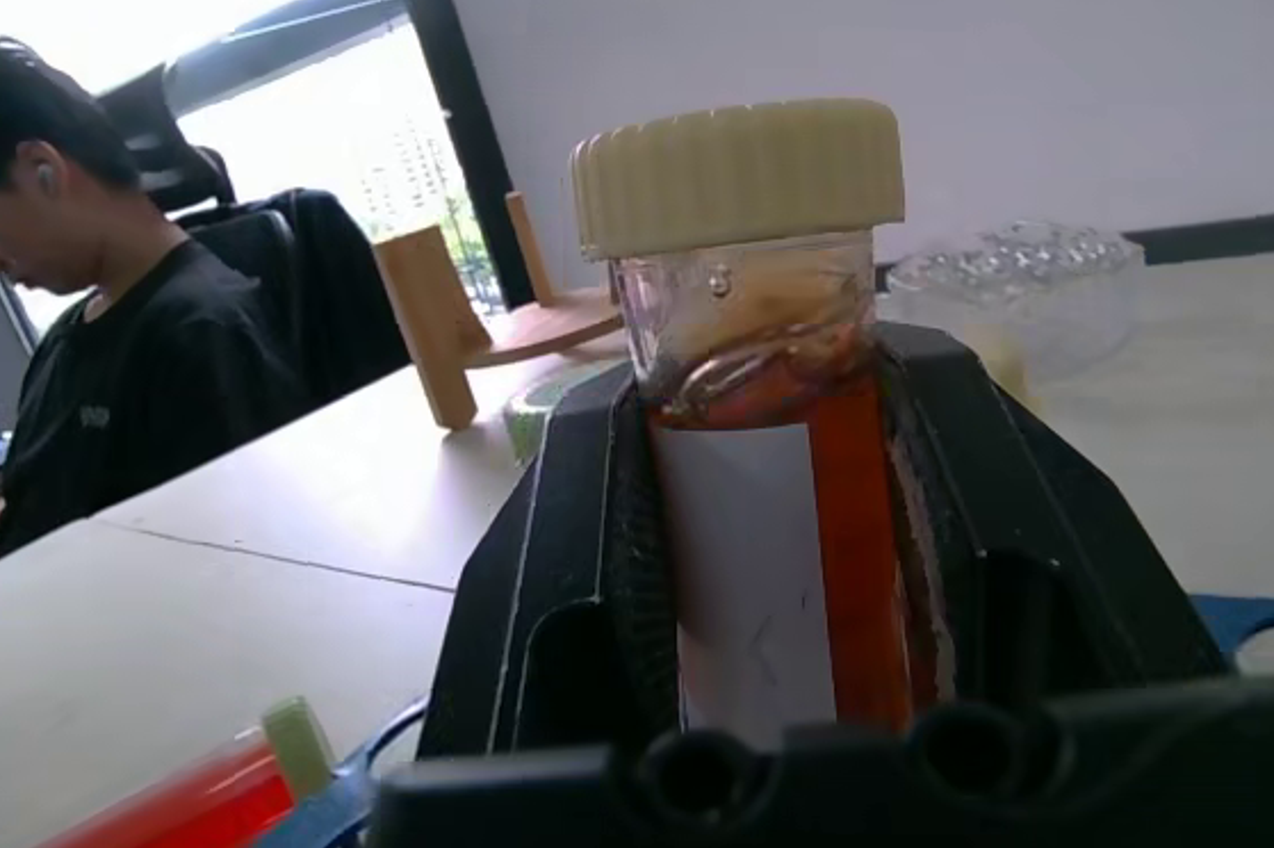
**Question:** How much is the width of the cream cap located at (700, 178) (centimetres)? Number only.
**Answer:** 1

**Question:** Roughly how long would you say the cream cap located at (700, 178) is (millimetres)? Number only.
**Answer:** 30

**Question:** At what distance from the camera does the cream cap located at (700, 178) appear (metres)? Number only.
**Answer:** 0.08

